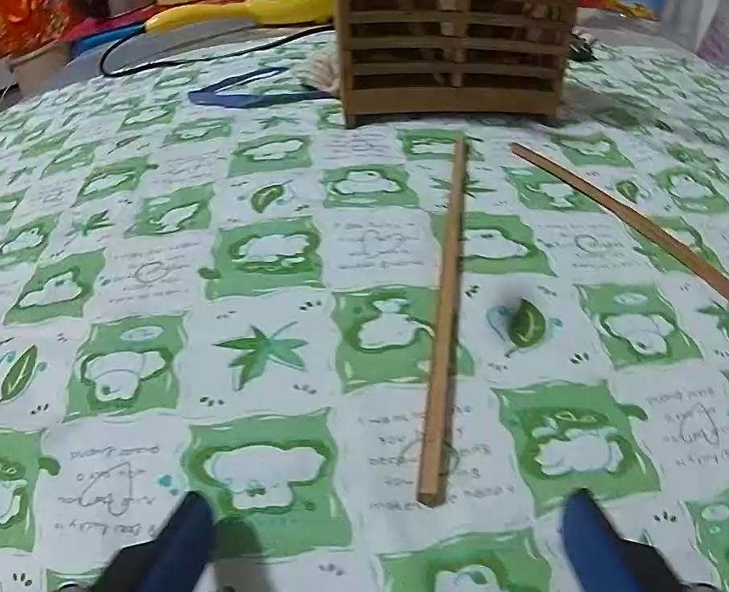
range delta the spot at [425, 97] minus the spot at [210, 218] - 6.9 cm
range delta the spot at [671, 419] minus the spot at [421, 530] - 2.2 cm
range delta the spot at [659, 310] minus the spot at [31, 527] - 6.3 cm
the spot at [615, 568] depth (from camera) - 7.3 cm
